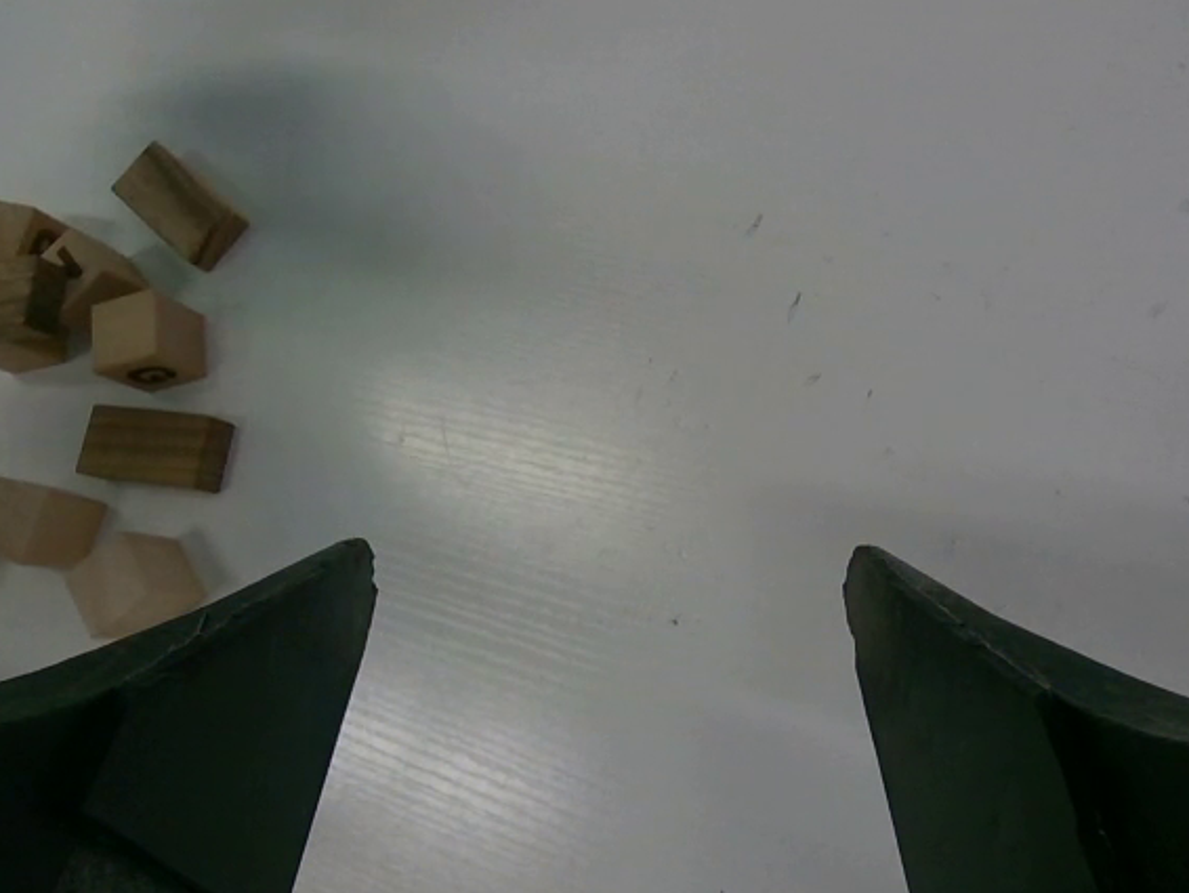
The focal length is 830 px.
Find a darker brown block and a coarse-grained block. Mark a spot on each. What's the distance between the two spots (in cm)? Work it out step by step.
Darker brown block: at (131, 444), depth: about 33.2 cm
Coarse-grained block: at (34, 526), depth: about 31.7 cm
Difference in the image plane: about 4.3 cm
Depth difference = 33.2 - 31.7 = 1.5 cm
Distance = sqrt(difference in the image plane^2 + depth difference^2) = sqrt(4.3^2 + 1.5^2) = 4.6 cm
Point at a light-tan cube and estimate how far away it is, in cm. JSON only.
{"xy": [137, 585], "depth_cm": 29.9}
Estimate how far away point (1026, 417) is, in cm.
27.6
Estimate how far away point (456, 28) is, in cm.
36.0
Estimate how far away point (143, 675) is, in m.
0.086
